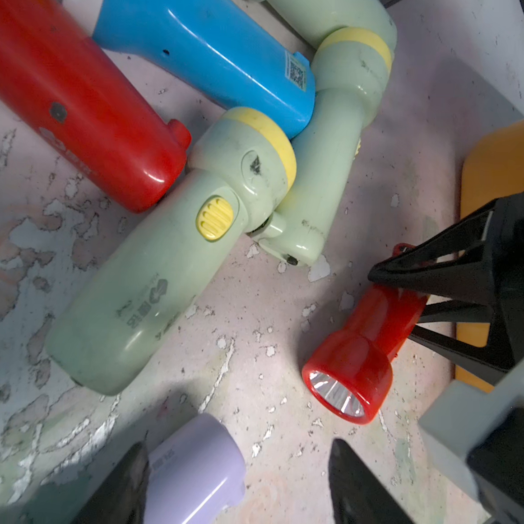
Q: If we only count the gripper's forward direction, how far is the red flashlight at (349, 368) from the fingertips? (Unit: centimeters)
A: 6.8 centimeters
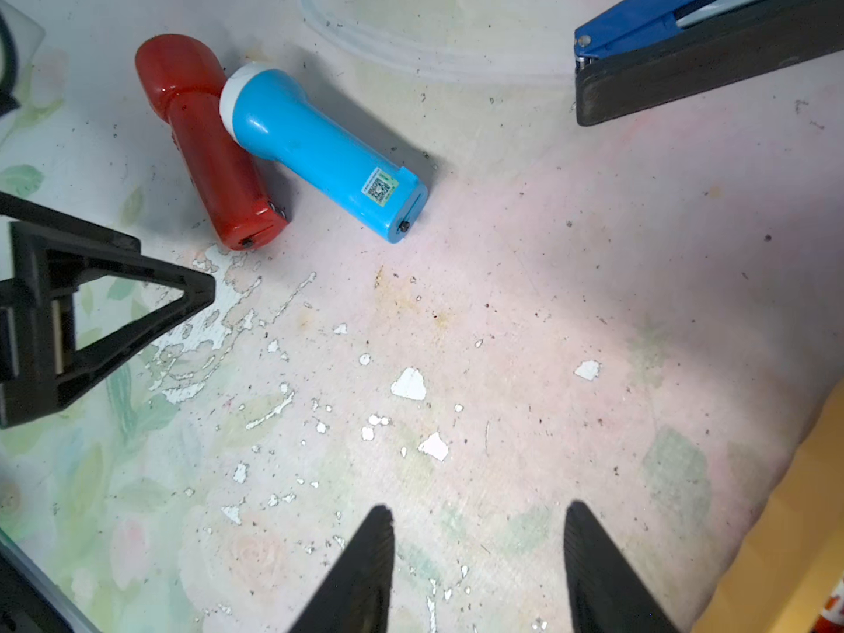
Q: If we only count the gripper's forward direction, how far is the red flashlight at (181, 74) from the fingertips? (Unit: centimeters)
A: 19.0 centimeters
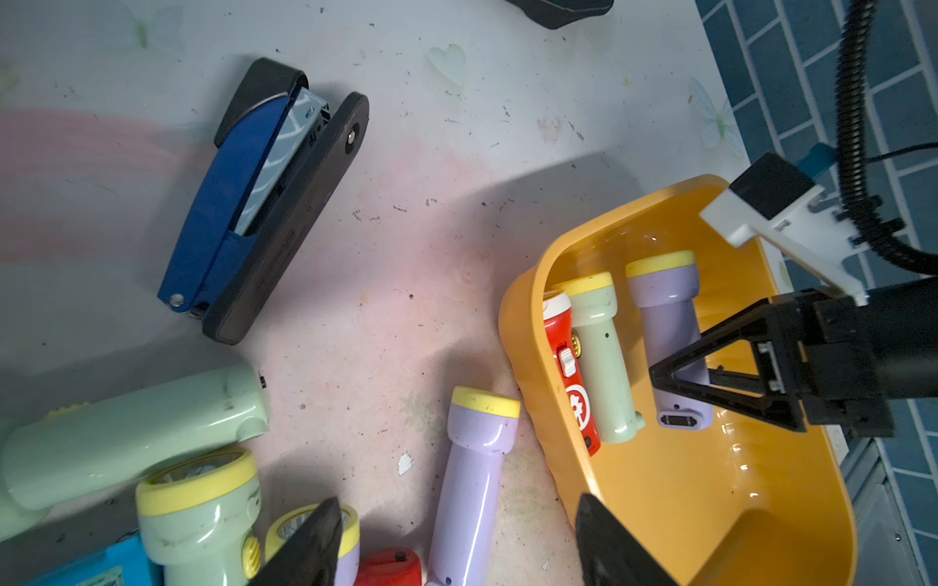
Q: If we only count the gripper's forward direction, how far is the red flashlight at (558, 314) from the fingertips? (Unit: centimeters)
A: 13.2 centimeters
